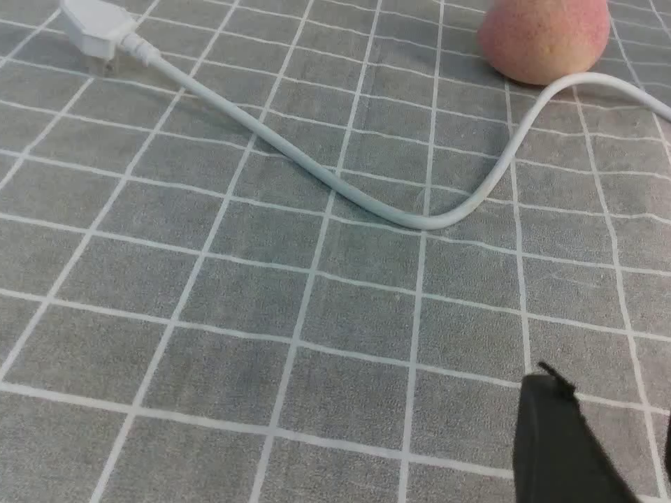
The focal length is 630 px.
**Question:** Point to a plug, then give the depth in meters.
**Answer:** column 92, row 28, 0.330 m

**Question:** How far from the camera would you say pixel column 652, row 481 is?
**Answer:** 0.223 m

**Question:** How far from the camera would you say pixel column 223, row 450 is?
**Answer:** 0.202 m

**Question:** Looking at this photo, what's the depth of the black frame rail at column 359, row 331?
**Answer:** I can't spot any black frame rail.

